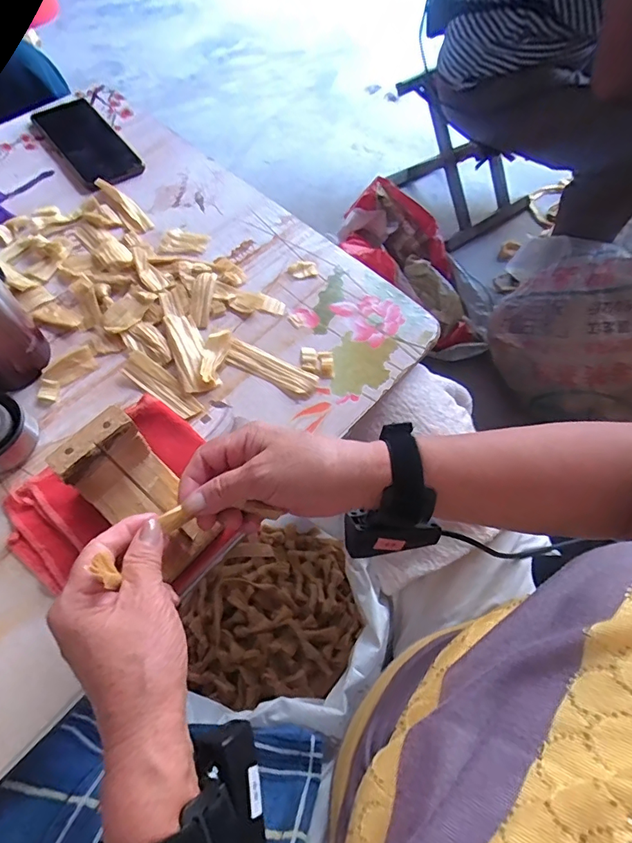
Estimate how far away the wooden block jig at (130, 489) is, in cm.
34.0
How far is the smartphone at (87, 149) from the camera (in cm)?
58.0
